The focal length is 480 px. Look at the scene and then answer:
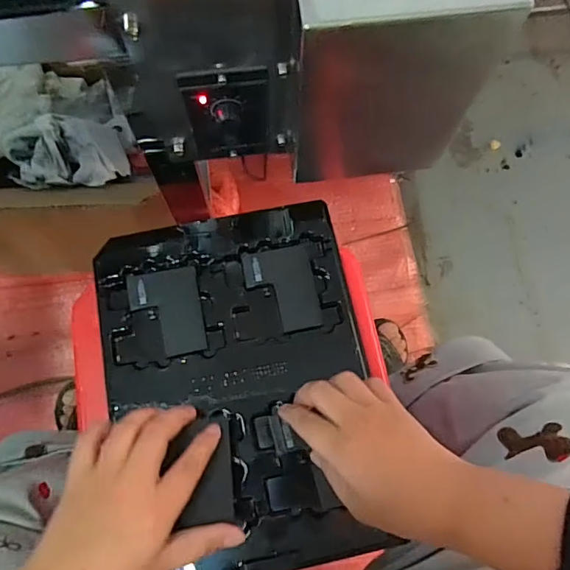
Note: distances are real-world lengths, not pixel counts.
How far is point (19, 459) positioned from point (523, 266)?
3.235ft

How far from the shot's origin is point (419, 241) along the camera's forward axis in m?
1.085

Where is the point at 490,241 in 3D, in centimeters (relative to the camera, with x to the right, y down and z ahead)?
(45.0, -9.6, 105.9)

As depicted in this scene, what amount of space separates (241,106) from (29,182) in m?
0.467

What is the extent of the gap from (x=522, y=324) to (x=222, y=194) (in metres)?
0.674

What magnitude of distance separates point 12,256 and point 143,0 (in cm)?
74.4

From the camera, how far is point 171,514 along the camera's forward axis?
301mm

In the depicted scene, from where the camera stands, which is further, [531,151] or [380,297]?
[531,151]

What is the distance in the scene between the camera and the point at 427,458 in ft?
0.982

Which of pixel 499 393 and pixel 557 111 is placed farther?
pixel 557 111

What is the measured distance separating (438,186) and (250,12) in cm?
88.4

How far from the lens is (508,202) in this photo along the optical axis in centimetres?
109.5

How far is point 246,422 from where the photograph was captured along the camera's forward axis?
0.393m

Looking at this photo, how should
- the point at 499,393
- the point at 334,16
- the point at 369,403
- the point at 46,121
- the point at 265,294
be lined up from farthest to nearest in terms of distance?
the point at 46,121, the point at 499,393, the point at 265,294, the point at 369,403, the point at 334,16

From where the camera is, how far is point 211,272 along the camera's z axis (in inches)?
17.05

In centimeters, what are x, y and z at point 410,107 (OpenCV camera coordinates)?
(17.2, -24.2, 66.3)

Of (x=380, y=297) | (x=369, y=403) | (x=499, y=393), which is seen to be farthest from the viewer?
(x=380, y=297)

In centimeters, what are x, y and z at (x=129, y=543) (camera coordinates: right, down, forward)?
(-9.1, 15.2, 28.4)

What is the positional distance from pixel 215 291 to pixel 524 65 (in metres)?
1.100

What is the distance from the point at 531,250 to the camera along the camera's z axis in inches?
41.76

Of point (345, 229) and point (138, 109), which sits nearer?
point (138, 109)

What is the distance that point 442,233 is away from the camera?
1070mm

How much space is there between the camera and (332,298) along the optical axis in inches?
16.83
